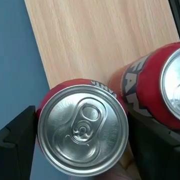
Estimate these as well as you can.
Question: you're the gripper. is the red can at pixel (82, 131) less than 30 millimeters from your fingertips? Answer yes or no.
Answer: yes

